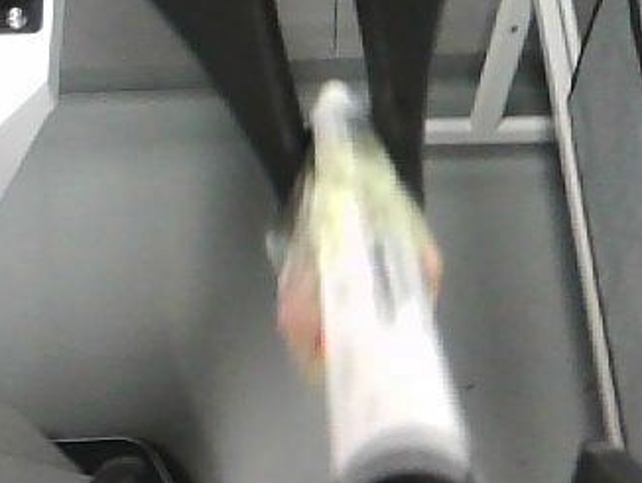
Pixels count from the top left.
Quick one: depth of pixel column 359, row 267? It's 12.7cm away.
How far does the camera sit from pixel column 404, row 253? 13.3cm.
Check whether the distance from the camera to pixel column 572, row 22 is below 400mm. No.
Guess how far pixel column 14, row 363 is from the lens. Depth: 115.8cm.
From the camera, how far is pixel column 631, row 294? 63.9cm from the camera.
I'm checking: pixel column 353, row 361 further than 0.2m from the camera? No.
